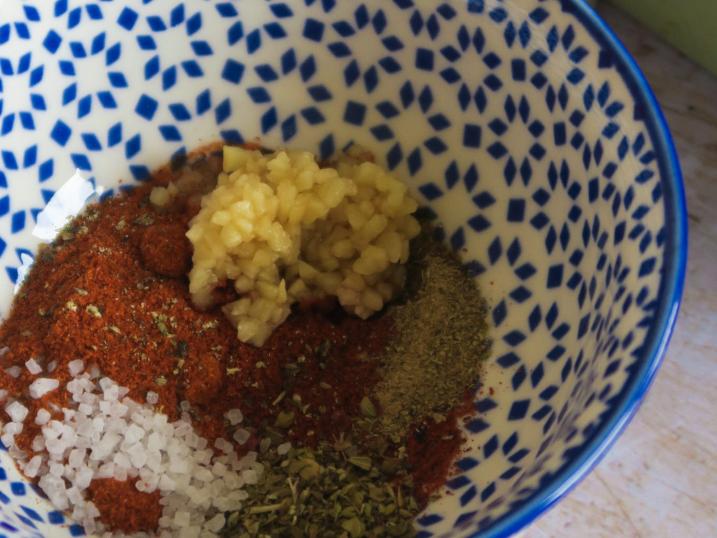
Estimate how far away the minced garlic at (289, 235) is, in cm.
31.0
